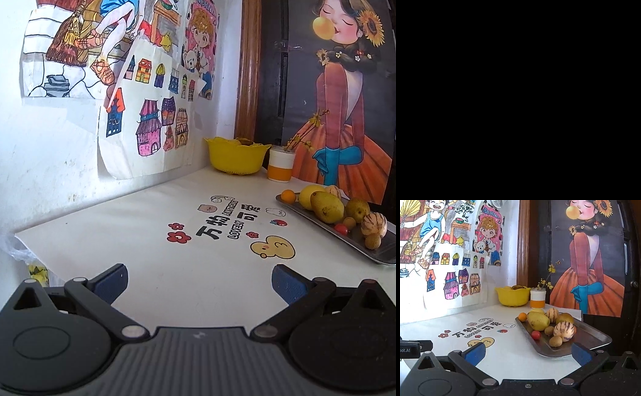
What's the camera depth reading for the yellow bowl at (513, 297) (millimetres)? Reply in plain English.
The z-distance from the camera to the yellow bowl at (513, 297) is 689 millimeters.
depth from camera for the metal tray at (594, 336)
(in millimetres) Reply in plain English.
The scene depth at the metal tray at (594, 336) is 311 millimeters.
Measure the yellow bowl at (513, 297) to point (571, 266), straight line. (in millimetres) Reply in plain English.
Measured in 3D, the distance from the yellow bowl at (513, 297) to point (571, 266) is 535 millimeters.
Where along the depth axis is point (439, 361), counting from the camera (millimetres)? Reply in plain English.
The z-distance from the camera to point (439, 361) is 70 millimeters.
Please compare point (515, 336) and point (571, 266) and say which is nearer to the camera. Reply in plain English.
Checking point (515, 336) against point (571, 266), the one with less depth is point (515, 336).
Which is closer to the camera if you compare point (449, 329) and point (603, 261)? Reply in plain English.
Of point (449, 329) and point (603, 261), the lower depth value goes to point (449, 329).
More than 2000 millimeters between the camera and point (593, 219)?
nope
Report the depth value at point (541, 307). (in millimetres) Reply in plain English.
The distance from the camera to point (541, 307) comes out to 687 millimeters.
